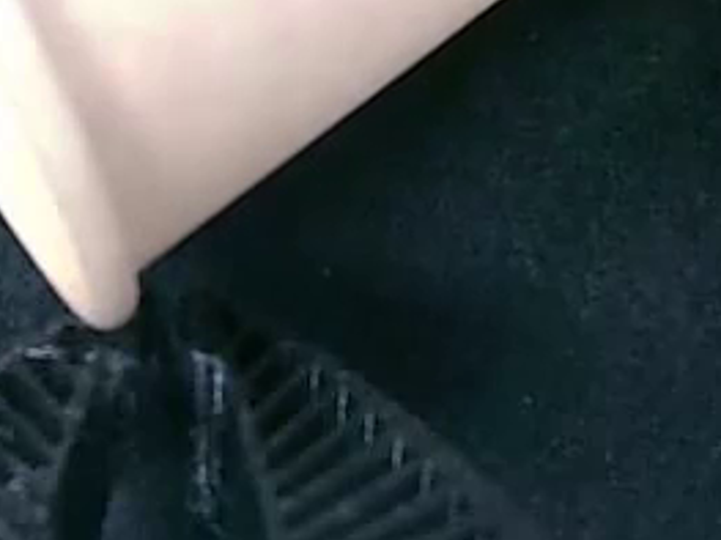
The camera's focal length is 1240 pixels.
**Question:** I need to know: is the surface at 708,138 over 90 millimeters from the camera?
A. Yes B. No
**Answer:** A

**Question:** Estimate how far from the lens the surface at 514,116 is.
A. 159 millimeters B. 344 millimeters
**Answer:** A

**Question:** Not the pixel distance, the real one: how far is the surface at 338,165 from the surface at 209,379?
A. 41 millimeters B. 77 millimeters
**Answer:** A

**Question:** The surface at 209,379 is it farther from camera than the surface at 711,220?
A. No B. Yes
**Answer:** A

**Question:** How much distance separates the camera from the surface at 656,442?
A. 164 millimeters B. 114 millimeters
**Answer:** A

